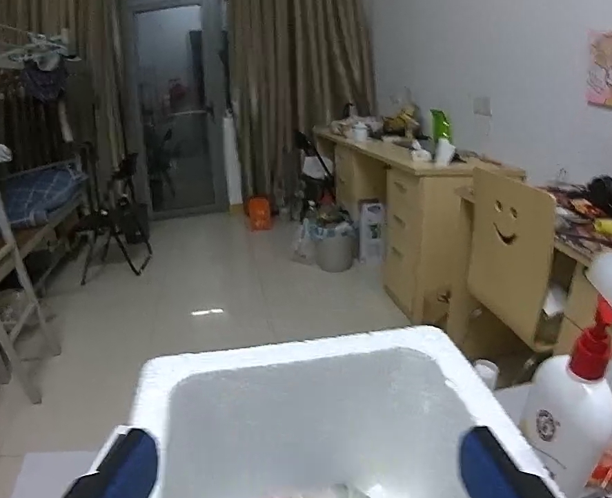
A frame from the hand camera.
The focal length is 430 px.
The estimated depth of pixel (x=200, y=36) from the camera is 3328mm.
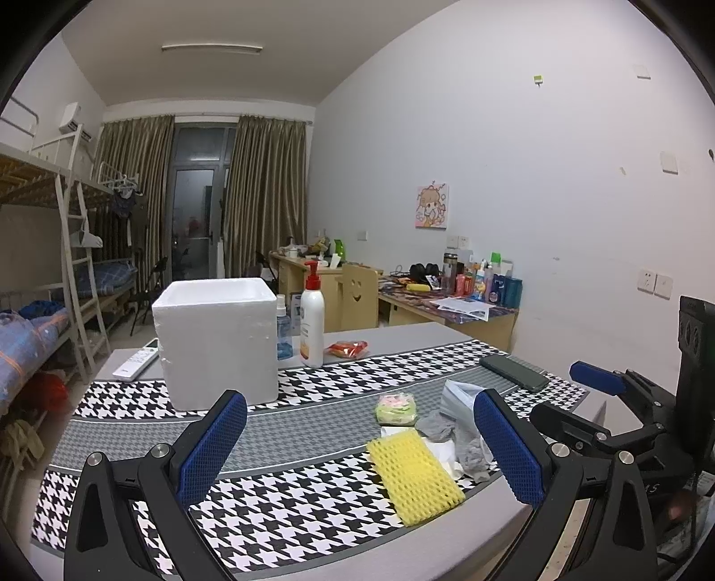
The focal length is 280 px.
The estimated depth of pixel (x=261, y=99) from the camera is 3020mm.
